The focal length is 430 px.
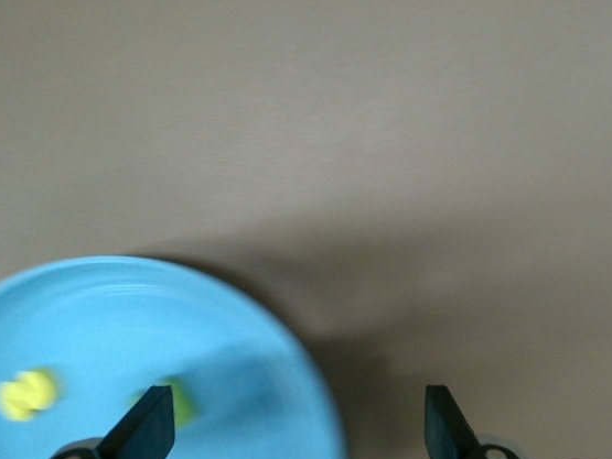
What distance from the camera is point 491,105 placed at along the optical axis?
0.654 feet

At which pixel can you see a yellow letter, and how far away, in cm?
(25, 393), 20.7 cm

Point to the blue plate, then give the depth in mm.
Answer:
[114, 316], 207 mm

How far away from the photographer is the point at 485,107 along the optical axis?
0.654 feet

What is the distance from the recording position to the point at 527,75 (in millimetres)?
198

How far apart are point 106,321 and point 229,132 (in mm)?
108

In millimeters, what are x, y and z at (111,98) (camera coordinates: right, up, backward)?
(-92, 62, -206)

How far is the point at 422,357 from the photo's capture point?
20.9 cm

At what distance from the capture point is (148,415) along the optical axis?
0.131 meters

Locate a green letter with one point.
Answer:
[176, 402]

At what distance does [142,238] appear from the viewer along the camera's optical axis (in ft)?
0.689

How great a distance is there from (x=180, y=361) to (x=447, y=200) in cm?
15.0

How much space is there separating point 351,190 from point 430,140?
45mm

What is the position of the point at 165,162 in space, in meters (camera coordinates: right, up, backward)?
(-0.066, 0.032, -0.207)

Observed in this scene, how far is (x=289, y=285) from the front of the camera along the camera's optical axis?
8.21 inches

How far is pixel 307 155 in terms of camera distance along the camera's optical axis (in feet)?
0.670

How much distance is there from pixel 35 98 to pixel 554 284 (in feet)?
0.872
